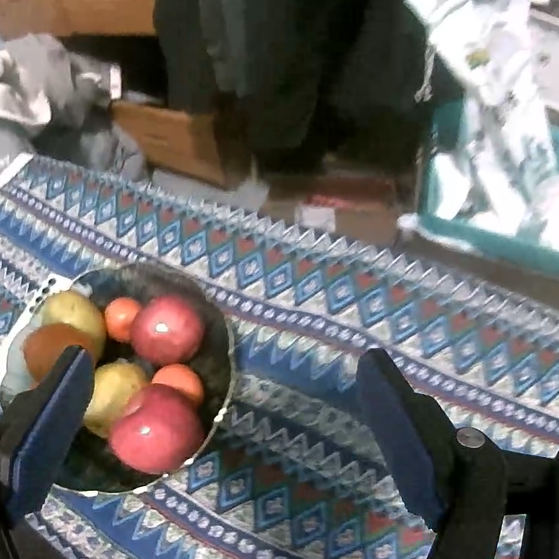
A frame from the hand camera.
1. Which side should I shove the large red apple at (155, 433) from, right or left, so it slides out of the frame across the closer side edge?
Right.
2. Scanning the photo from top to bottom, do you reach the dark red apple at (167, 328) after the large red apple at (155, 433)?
No.
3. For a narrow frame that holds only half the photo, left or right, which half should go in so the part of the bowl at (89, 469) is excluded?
Right.
